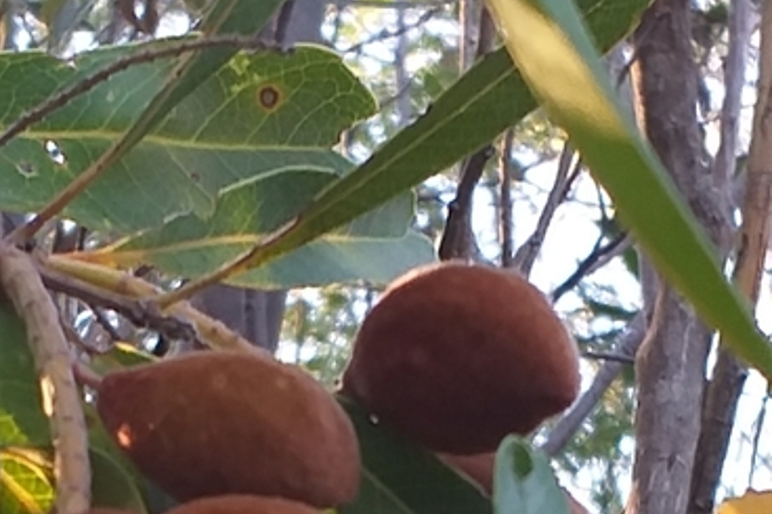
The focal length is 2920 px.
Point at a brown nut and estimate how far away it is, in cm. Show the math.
Pixel: (233, 429)
Endpoints: (97, 397), (357, 456)
Size in the image = sqrt((357 - 97)^2 + (456 - 397)^2) = 267 px
True size ≈ 3.9 cm
Distance from the camera = focal length * true size / size in the image = 2920 * 3.9 / 267 = 42.7 cm
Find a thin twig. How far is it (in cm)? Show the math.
Pixel: (51, 378)
Endpoints: (11, 248), (84, 510)
Size in the image = sqrt((84 - 11)^2 + (510 - 248)^2) = 272 px
True size ≈ 4.0 cm
Distance from the camera = focal length * true size / size in the image = 2920 * 4.0 / 272 = 42.9 cm
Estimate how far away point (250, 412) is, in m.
0.420
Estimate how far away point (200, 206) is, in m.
0.529
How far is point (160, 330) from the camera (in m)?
0.475
